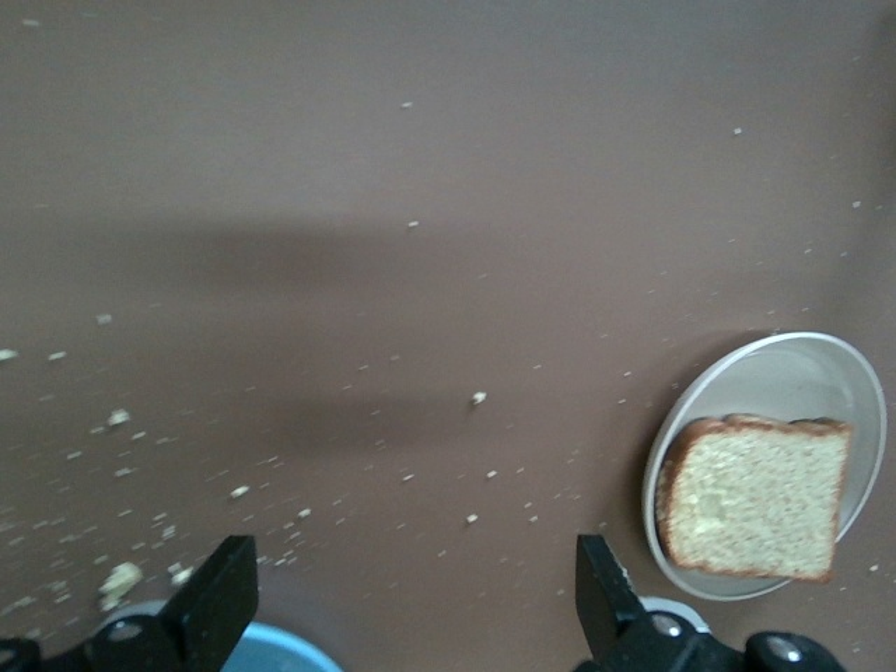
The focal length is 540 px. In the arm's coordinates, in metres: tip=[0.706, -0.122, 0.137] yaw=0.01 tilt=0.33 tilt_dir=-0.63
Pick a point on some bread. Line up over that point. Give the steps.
Bread: at (756, 496)
Spot straight below the gripper: (362, 385)
Gap right in the image ~ 0.260 m
Gap up in the image ~ -0.104 m
Image right, in the arm's axes = (cos(yaw), sin(yaw)) = (cos(0.01), sin(0.01)) = (1.000, 0.010)
Image up, in the arm's axes = (-sin(yaw), cos(yaw)) = (-0.010, 1.000)
Move = gap right * image right + gap up * image up = 0.260 * (1.000, 0.010) + (-0.104) * (-0.010, 1.000) = (0.261, -0.101) m
Goal = tip + move = (0.706, -0.122) + (0.261, -0.101) = (0.967, -0.223) m
Length of the move = sqrt(0.261**2 + (-0.101)**2) = 0.280 m
Already lined up (within 0.02 m)? 0.280 >= 0.02, so no
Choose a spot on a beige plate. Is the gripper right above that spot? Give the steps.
Beige plate: at (786, 349)
Spot straight below the gripper: (362, 385)
Gap right in the image ~ 0.282 m
Gap up in the image ~ -0.005 m (measured in the arm's xy plane; from this camera angle, the point appears above the landing spot)
Image right, in the arm's axes = (cos(yaw), sin(yaw)) = (cos(0.01), sin(0.01)) = (1.000, 0.010)
Image up, in the arm's axes = (-sin(yaw), cos(yaw)) = (-0.010, 1.000)
Move = gap right * image right + gap up * image up = 0.282 * (1.000, 0.010) + (-0.005) * (-0.010, 1.000) = (0.282, -0.002) m
Goal = tip + move = (0.706, -0.122) + (0.282, -0.002) = (0.988, -0.124) m
Length of the move = sqrt(0.282**2 + (-0.002)**2) = 0.282 m
Lined up (within 0.02 m)? 0.282 >= 0.02, so no
